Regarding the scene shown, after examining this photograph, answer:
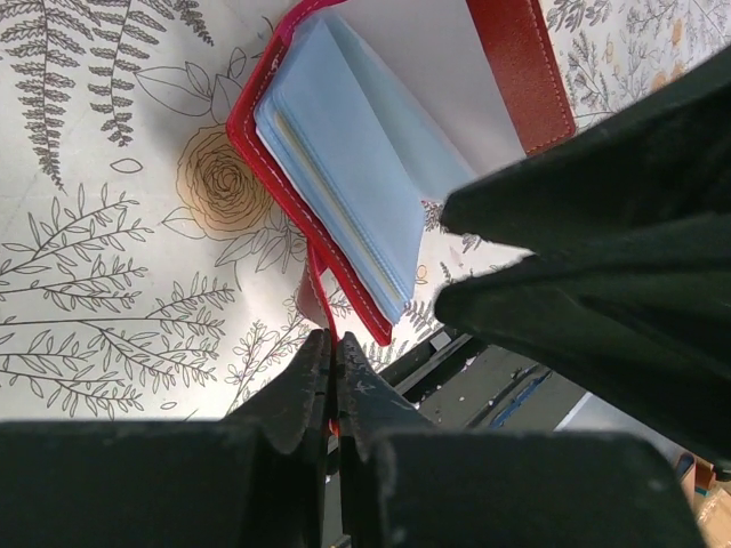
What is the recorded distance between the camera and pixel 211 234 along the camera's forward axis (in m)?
0.172

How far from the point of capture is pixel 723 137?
121mm

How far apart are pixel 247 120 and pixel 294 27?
0.056 metres

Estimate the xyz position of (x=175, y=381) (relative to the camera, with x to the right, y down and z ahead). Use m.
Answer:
(-0.068, 0.039, 0.172)

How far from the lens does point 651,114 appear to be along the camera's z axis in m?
0.121

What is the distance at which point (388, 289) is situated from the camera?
179 mm

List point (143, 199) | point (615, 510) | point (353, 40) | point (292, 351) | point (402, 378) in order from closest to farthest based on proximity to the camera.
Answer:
point (615, 510) < point (143, 199) < point (353, 40) < point (292, 351) < point (402, 378)

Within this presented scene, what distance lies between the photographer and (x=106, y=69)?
140 mm

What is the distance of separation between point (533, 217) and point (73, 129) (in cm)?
13.6

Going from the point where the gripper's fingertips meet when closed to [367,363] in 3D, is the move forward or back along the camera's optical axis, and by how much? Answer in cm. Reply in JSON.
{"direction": "back", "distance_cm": 3.5}

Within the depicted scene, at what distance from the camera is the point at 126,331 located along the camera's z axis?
157 mm

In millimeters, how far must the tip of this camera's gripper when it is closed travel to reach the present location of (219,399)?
65

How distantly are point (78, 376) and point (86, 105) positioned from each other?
0.082m

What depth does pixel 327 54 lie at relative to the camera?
16.7 centimetres

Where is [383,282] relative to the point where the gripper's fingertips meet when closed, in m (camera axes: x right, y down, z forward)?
(0.016, -0.017, 0.027)

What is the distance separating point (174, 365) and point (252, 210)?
0.063 meters

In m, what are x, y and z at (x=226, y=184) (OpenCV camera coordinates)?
(-0.050, -0.032, 0.172)

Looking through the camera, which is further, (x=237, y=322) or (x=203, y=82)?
(x=237, y=322)

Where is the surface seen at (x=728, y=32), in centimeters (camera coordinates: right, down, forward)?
(36.5, -24.4, 51.5)

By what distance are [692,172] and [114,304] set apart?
0.555 ft

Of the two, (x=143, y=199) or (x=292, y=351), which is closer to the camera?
(x=143, y=199)

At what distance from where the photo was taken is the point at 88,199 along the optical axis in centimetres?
14.3

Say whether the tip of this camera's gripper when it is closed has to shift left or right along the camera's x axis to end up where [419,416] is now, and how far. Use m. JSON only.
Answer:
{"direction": "right", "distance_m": 0.020}

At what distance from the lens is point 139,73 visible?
14.6cm

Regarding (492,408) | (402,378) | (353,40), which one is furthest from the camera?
(492,408)

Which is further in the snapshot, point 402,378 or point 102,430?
point 402,378

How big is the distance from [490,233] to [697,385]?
2.58 inches
